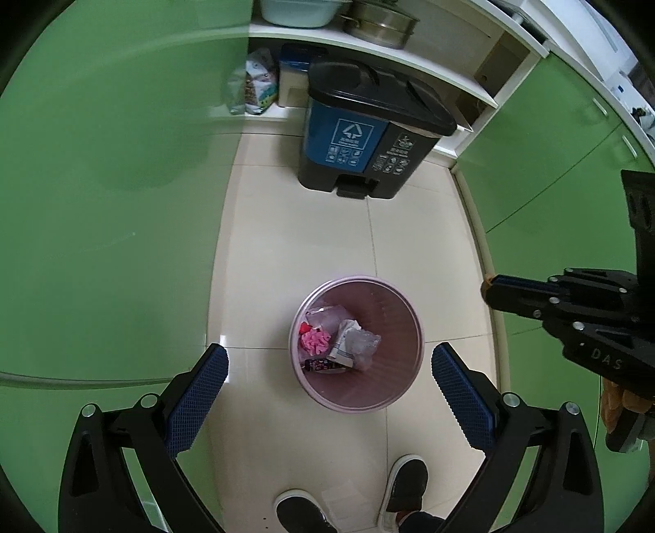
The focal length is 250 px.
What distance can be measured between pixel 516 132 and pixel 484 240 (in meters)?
0.445

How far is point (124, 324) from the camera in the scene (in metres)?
0.178

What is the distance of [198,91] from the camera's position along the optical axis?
0.273 metres

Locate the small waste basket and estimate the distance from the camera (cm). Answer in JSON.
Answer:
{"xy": [393, 381], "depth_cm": 39.2}

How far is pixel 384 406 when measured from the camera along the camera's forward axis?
1.113ft

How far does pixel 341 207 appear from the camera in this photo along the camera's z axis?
797 millimetres

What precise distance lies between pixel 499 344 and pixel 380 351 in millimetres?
572

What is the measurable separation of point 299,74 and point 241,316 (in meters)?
0.797

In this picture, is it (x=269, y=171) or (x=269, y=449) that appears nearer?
(x=269, y=449)

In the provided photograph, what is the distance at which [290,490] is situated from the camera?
47.8 cm

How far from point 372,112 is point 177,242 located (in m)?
0.486

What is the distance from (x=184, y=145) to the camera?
0.286 m

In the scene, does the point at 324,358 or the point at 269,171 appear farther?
the point at 269,171

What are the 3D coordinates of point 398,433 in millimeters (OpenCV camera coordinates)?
(193, 436, 592)

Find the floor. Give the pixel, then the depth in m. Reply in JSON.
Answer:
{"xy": [294, 254], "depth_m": 0.705}

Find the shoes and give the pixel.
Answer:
(299, 512)

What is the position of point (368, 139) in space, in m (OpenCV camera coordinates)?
(0.101, -0.362, 0.584)

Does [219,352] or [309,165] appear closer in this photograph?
[219,352]

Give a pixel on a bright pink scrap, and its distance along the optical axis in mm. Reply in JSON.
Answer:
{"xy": [315, 341], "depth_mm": 486}

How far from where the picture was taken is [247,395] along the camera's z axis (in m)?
0.548

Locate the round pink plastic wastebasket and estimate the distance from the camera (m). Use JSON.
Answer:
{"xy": [403, 311], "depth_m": 0.404}

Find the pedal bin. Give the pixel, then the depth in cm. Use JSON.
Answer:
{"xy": [368, 135], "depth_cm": 56.8}

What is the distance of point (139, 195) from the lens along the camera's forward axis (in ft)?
0.628
